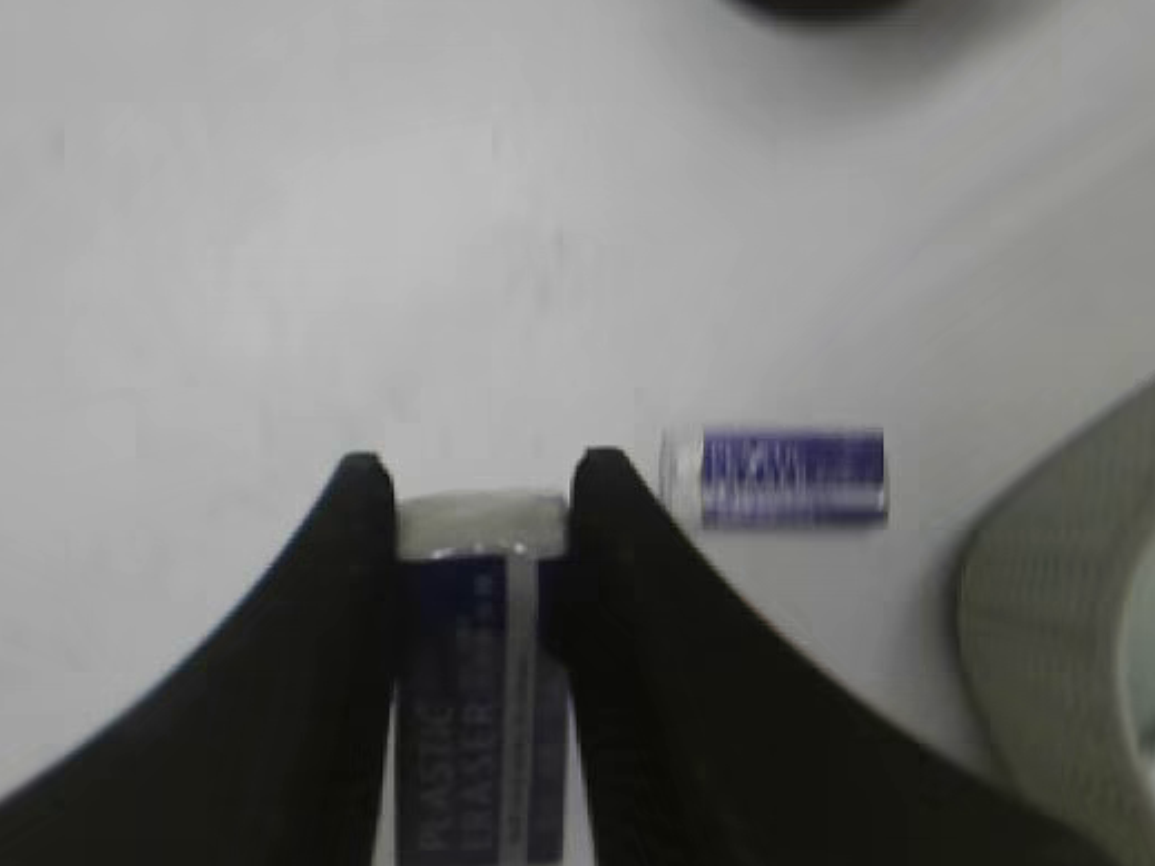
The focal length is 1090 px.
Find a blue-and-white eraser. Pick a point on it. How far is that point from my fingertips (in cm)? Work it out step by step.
Where the fingertips would meet: at (485, 539), depth ≈ 12.1 cm
Blue-and-white eraser: at (722, 475), depth ≈ 24.1 cm
Forward = object depth − fingertip depth = 24.1 − 12.1 = 12.0 cm
Right of the fingertips ≈ 5.1 cm
Down from the fingertips ≈ 1.1 cm
Total distance = √(forward² + right² + down²) = √(12.0² + 5.1² + 1.1²) = 13.1 cm
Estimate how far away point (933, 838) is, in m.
0.06
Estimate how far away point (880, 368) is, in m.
0.26
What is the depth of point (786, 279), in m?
0.26
